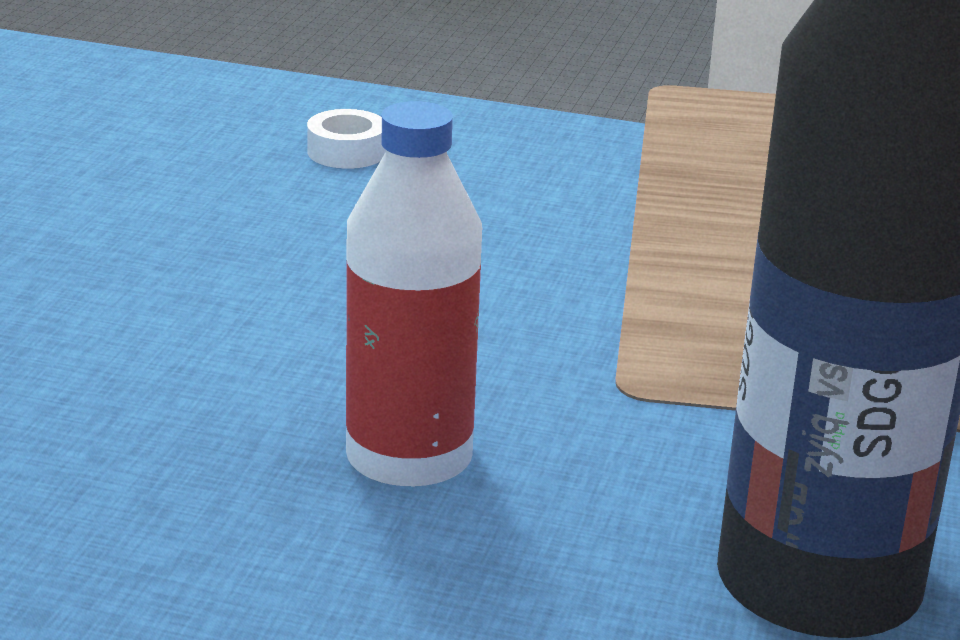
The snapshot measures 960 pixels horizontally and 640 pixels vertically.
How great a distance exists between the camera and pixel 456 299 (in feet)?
2.556

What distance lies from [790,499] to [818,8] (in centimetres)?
19.3

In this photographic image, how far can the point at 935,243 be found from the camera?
649 mm

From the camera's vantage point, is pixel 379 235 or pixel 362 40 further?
pixel 362 40

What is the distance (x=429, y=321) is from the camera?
2.550 feet

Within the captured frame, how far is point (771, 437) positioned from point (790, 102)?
0.136 meters

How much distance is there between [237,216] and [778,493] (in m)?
0.446

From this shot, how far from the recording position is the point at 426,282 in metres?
0.768

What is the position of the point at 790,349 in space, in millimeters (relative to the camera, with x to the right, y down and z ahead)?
(118, 11, 685)

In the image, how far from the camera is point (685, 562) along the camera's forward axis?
775mm

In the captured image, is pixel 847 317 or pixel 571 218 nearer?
pixel 847 317

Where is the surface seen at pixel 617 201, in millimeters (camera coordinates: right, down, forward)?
(83, -72, 1092)

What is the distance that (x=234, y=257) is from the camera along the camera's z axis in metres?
1.008

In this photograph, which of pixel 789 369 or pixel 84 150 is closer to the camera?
pixel 789 369

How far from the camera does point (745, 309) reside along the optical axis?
0.974 metres

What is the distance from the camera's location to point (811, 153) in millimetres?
649

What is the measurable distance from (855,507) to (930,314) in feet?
0.284

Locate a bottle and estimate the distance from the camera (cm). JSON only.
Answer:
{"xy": [412, 307], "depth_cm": 77.3}
